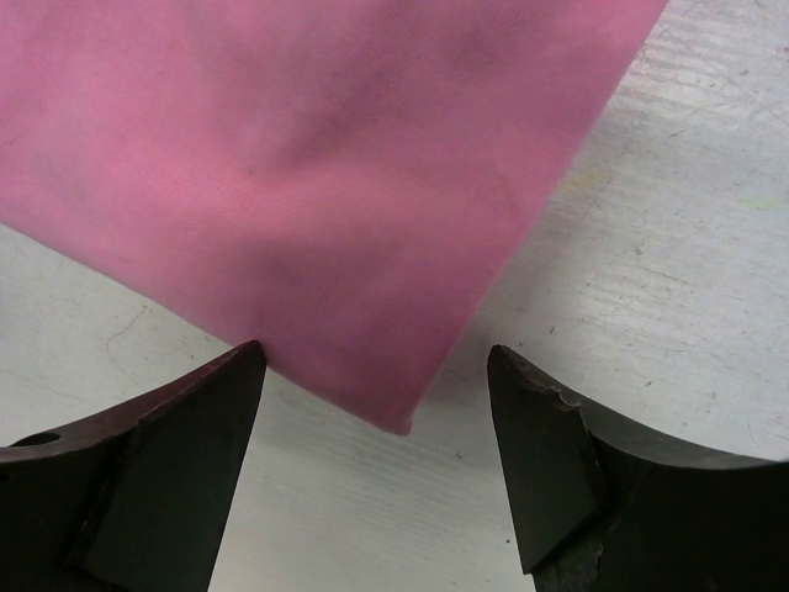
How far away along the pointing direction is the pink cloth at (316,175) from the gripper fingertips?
Approximately 37 mm.
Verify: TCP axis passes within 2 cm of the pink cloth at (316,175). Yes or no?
no
